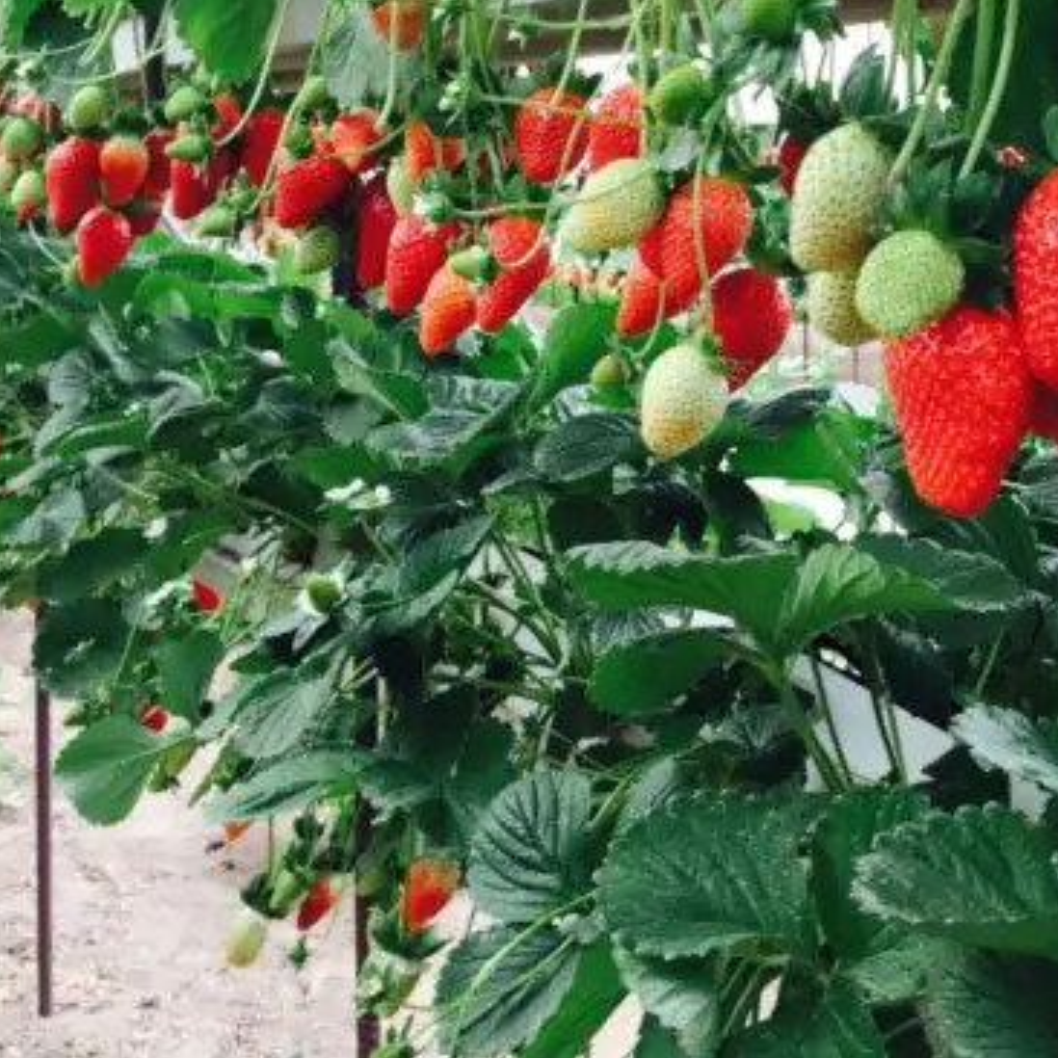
What's the depth to the black metal stake near column 44, row 839? A rough figure will do. Say it as you would aloud.
Answer: Two hundred thirty-nine centimetres
